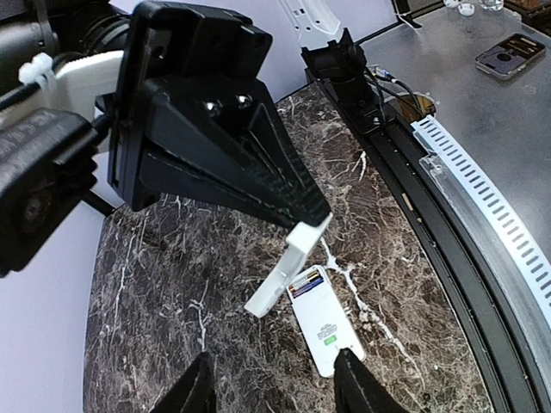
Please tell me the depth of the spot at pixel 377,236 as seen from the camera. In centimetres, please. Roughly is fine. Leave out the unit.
36

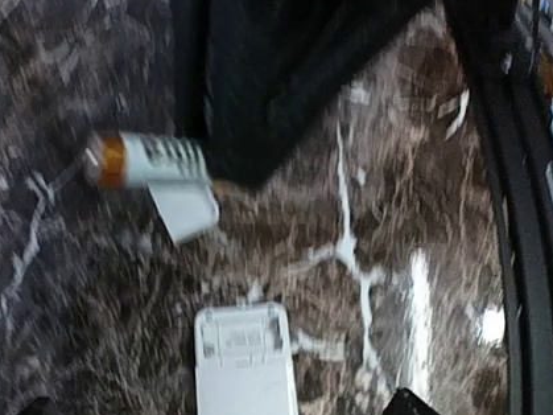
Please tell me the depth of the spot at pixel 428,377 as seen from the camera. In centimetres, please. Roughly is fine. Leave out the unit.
25

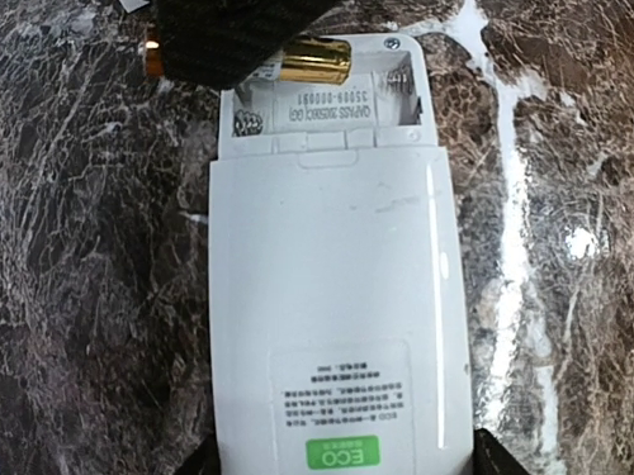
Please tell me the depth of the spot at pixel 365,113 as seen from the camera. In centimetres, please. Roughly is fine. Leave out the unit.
10

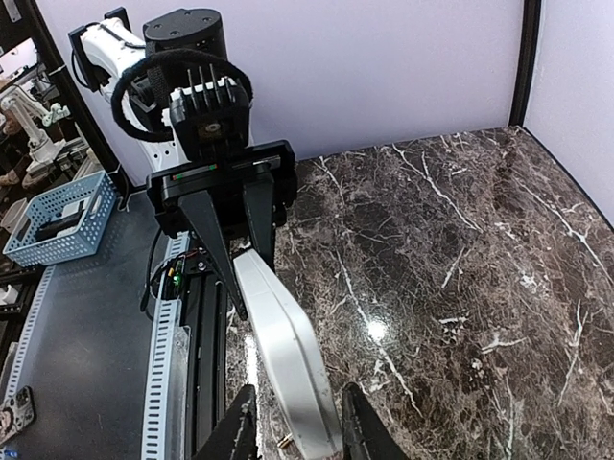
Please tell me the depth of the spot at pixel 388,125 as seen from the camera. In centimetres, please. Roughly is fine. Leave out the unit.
71

